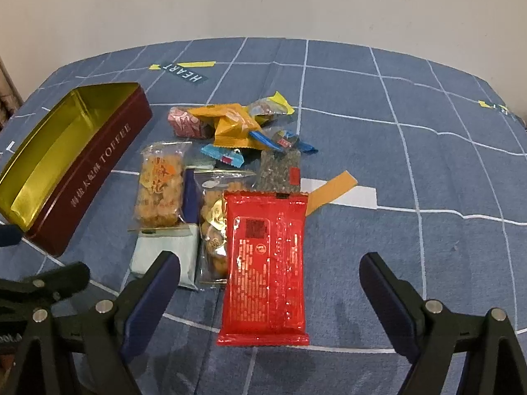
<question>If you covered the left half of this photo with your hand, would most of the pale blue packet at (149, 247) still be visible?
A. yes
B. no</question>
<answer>B</answer>
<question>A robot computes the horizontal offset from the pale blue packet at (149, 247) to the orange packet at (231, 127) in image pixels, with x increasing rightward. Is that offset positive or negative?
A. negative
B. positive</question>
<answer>B</answer>
